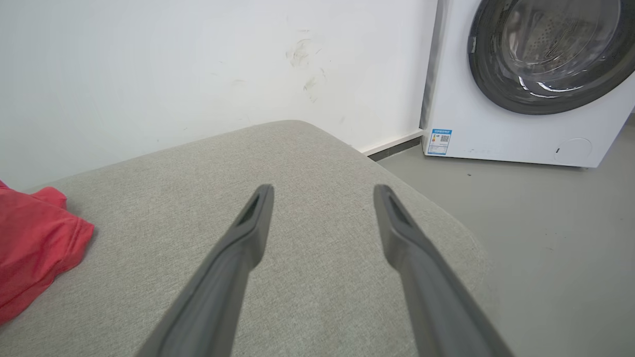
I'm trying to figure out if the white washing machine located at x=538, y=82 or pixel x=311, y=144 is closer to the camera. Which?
Pixel x=311, y=144
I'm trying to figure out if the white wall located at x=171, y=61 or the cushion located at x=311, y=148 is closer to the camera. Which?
The cushion
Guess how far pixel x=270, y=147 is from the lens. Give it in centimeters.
44.6 cm
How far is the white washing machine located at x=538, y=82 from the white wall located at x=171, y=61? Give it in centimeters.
101.2 cm
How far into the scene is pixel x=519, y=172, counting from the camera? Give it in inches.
34.5 in
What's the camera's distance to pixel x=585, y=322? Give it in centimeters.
46.9 cm
